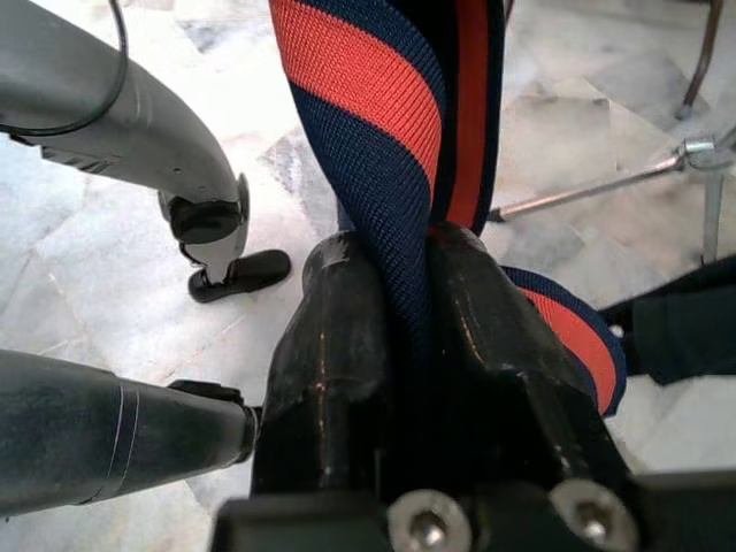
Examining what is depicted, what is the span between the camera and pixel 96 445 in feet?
0.94

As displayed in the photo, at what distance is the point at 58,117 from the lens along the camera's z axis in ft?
1.00

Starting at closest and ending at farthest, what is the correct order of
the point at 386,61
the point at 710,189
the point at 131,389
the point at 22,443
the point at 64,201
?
1. the point at 386,61
2. the point at 22,443
3. the point at 131,389
4. the point at 710,189
5. the point at 64,201

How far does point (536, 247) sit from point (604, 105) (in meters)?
0.40

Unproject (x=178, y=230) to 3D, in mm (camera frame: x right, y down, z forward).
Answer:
(-206, -44, 501)

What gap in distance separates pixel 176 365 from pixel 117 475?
0.55 meters

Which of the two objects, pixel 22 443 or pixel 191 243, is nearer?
pixel 22 443

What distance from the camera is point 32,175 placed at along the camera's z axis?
946 millimetres

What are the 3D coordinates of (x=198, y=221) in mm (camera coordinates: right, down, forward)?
(-184, -54, 502)

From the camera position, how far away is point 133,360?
0.82 meters

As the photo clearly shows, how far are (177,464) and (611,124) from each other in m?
1.08

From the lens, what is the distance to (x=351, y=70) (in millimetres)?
68

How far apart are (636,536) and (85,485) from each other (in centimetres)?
32.4

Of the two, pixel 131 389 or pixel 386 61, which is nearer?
pixel 386 61

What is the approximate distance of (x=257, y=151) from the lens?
971mm

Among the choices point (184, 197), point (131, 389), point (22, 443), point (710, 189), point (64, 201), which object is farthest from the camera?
point (64, 201)

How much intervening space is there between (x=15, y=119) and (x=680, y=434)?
1.05 meters

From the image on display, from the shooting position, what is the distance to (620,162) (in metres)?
1.00

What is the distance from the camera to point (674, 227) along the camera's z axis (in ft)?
3.16

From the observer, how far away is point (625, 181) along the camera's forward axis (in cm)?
76.4

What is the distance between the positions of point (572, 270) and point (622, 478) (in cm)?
94.4

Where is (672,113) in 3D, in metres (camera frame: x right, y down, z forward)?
(0.692, -0.358, 1.044)

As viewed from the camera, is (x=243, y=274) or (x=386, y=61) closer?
(x=386, y=61)
